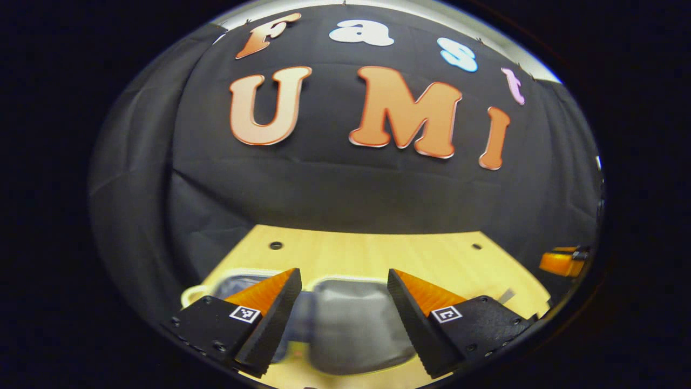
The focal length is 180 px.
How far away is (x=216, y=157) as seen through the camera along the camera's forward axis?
1.726 ft

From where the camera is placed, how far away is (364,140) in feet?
1.70

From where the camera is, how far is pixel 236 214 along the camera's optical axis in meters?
0.68

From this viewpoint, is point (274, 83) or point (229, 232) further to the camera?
point (229, 232)

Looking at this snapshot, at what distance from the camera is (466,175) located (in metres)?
0.59

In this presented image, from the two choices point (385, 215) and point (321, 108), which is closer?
point (321, 108)

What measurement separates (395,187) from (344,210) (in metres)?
0.22

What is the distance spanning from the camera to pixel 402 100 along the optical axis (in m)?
0.45

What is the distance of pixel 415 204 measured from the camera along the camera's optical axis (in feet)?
2.09

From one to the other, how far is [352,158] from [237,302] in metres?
0.54

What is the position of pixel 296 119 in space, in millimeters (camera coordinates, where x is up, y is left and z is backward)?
(284, 153, -483)

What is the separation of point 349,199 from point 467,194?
0.53m

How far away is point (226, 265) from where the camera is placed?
1.237 ft

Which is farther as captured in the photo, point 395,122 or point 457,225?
point 457,225

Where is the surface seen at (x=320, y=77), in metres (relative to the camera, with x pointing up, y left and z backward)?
(0.436, 0.076, -0.422)

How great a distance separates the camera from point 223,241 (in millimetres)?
650

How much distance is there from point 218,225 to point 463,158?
43.56 inches

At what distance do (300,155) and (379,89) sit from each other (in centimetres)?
36.0

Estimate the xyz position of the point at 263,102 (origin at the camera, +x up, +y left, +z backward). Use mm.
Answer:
(366, 274, -454)

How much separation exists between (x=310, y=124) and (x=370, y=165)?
25.1 centimetres

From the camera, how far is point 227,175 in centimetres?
57.0
